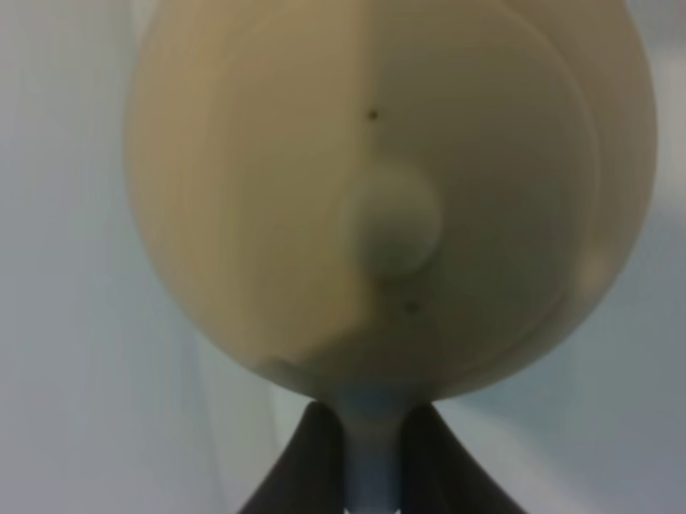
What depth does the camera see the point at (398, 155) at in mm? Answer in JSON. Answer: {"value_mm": 96}
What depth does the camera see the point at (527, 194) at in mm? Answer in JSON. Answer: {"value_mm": 101}
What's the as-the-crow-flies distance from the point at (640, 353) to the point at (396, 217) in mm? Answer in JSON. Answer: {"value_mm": 98}
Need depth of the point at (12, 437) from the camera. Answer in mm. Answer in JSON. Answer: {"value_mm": 241}
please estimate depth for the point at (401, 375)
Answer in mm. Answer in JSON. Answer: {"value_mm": 111}
